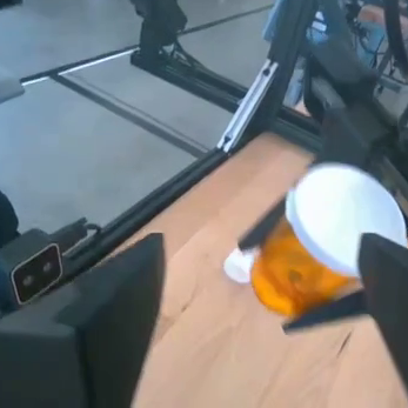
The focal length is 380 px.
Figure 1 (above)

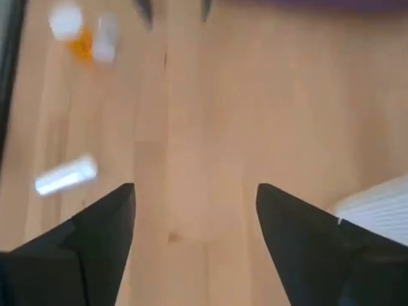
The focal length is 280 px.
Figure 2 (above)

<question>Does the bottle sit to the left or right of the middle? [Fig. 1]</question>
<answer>Right.</answer>
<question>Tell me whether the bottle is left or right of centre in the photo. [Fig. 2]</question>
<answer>Left.</answer>
